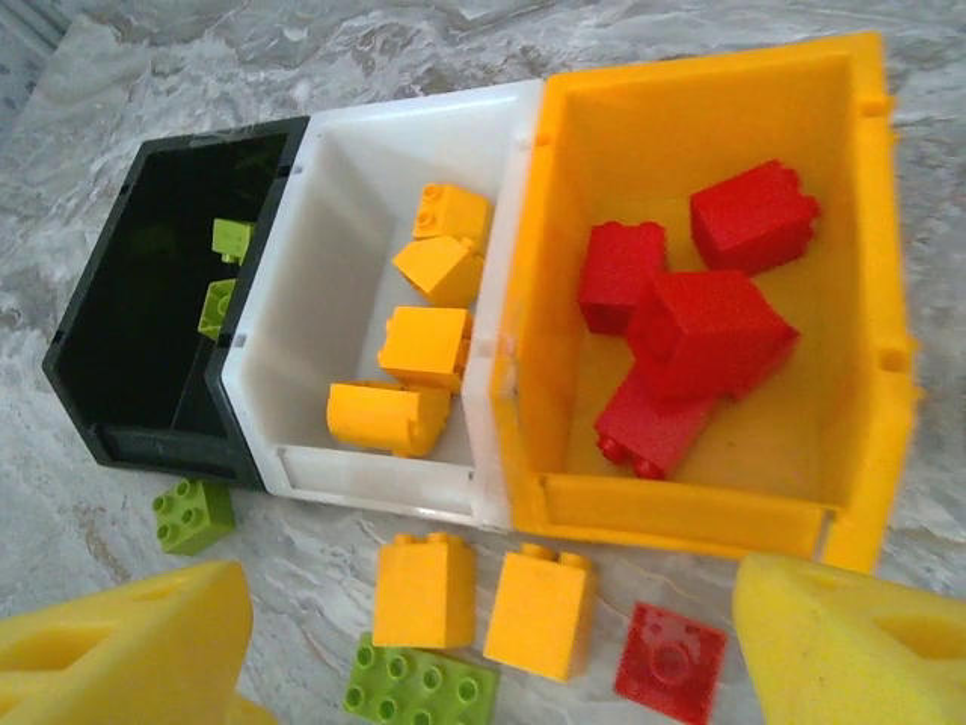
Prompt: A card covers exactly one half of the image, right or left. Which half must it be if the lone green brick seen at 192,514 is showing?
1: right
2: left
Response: 1

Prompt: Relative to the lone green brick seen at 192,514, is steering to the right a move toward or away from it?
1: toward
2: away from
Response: 2

